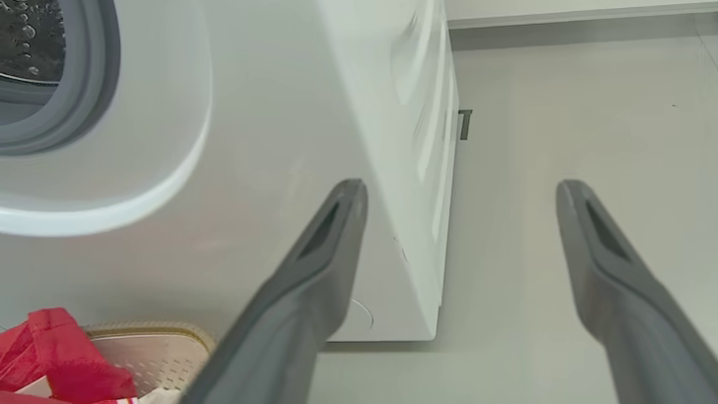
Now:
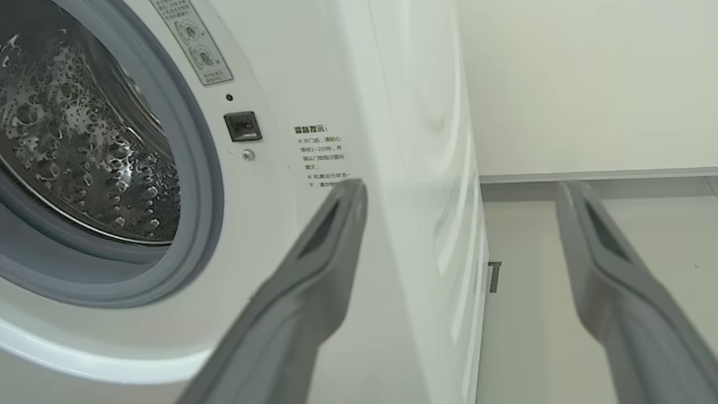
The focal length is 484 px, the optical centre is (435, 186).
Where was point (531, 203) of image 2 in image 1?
[505, 49]
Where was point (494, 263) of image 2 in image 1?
[464, 111]
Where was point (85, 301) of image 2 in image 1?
out of view
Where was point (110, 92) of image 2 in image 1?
out of view
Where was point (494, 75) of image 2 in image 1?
out of view
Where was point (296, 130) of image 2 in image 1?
out of view
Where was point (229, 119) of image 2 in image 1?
out of view
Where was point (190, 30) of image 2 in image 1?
out of view
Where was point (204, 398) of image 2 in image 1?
on the gripper
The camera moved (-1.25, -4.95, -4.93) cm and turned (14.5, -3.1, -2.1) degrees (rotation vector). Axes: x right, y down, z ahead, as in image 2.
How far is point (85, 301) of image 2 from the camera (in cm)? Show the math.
In image 1: out of view, so can't triangulate
Depth ~ 43.1 cm
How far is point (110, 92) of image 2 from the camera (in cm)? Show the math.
In image 1: out of view, so can't triangulate
Depth ~ 70.4 cm
